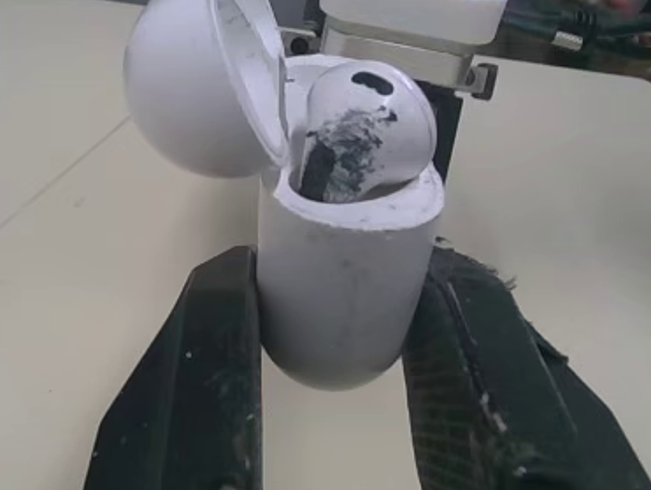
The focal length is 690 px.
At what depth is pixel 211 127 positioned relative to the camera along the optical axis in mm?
76

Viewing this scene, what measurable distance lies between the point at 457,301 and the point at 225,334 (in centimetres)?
2.5

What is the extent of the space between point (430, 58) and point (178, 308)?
156mm

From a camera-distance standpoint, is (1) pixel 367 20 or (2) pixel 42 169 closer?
(1) pixel 367 20

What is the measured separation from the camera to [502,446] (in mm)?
63

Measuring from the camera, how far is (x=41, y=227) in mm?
300

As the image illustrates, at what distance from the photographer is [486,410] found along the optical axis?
0.210 ft

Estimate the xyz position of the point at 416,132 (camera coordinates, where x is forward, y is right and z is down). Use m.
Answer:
(0.073, 0.009, -0.012)

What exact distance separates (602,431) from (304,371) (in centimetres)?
3.3

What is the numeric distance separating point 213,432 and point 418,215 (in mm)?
29

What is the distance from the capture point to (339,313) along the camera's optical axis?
0.075 metres

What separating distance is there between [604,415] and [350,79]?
41 mm

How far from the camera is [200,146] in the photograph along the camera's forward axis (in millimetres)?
78

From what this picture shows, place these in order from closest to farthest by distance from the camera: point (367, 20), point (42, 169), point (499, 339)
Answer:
point (499, 339)
point (367, 20)
point (42, 169)

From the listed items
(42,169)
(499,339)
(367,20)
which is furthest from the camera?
(42,169)

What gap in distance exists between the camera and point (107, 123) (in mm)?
400

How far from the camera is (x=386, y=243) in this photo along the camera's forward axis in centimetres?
7.0

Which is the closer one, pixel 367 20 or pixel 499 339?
pixel 499 339

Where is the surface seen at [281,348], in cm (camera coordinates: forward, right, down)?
(8.1, -0.5, 1.2)

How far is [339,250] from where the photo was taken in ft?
0.231

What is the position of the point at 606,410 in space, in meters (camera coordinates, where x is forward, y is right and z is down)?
(0.067, 0.026, 0.015)
